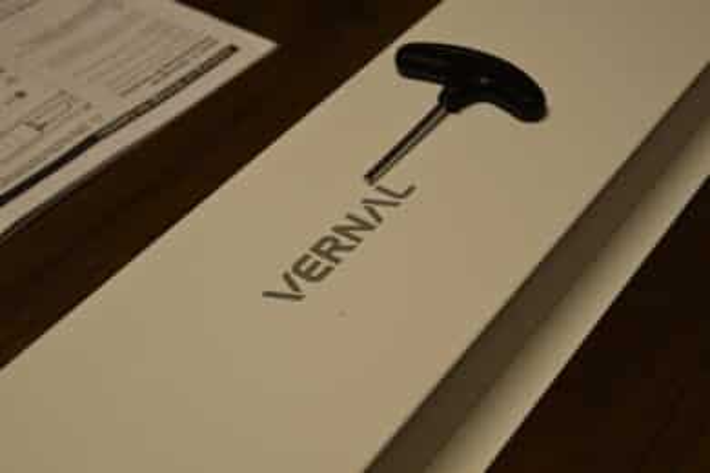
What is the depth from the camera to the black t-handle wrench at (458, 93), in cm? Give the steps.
Edges: (363, 176), (547, 107)
Physical span across the view ≈ 8.5 cm
Span in the image = √((547 − 363)² + (176 − 107)²) = 197 px
Focal length ≈ 1100 px
Distance = focal length × physical span / span in the image = 1100 × 8.5 / 197 = 47.5 cm
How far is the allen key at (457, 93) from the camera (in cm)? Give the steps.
Edges: (363, 176), (547, 106)
Physical span across the view ≈ 8.5 cm
Span in the image = √((547 − 363)² + (176 − 106)²) = 197 px
Distance = focal length × physical span / span in the image = 1100 × 8.5 / 197 = 47.5 cm
